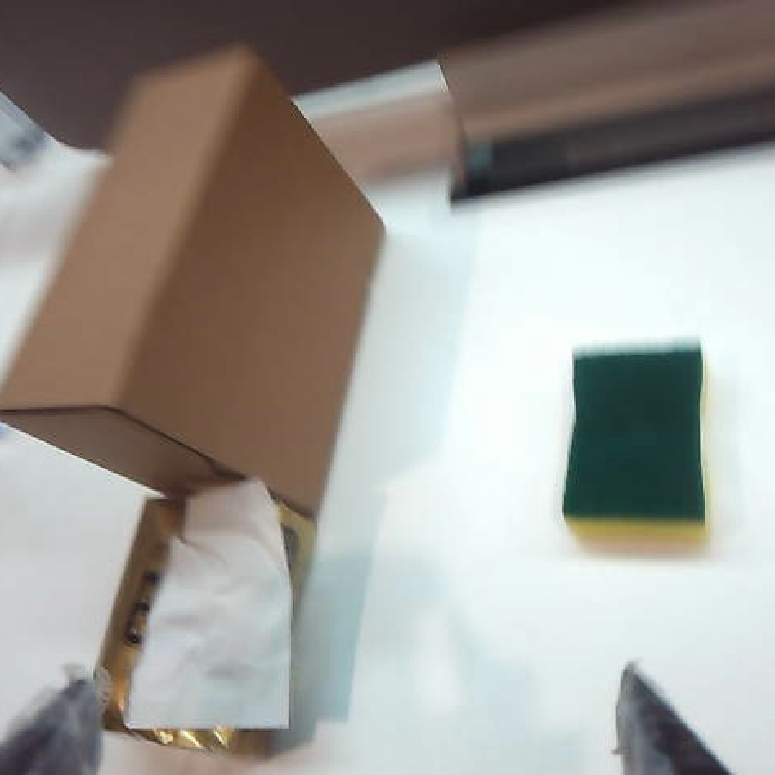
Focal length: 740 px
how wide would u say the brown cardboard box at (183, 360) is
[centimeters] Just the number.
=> 18.3
